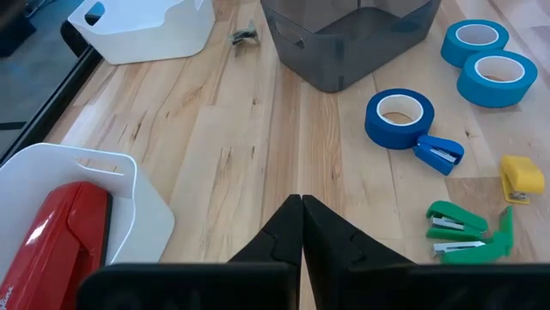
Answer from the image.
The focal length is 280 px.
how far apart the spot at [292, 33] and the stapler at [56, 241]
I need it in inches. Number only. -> 11.8
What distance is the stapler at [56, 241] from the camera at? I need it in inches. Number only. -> 8.6
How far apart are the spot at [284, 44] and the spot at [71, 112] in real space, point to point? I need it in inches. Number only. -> 12.9
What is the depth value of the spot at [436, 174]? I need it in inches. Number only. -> 9.8
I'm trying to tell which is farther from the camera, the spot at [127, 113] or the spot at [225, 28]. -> spot at [225, 28]
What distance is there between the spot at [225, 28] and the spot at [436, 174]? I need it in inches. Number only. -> 15.6
